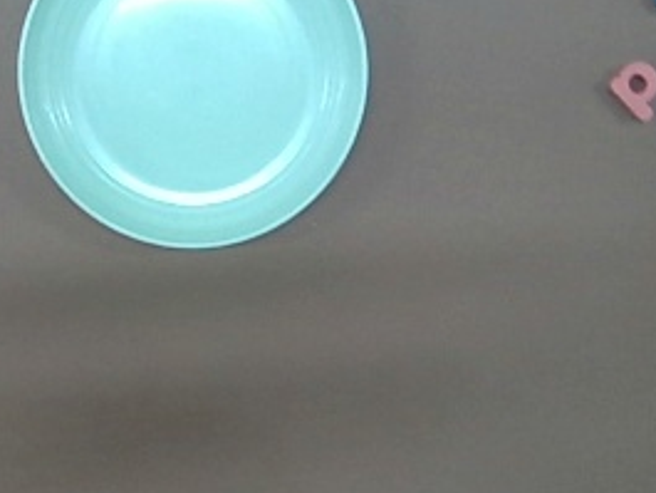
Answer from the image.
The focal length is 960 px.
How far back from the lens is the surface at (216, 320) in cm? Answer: roughly 59.0 centimeters
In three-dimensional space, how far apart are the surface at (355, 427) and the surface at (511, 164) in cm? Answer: roughly 18.7 centimeters
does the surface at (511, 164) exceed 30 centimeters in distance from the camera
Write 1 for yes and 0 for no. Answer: 1
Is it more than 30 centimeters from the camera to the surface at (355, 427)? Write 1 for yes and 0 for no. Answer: 1
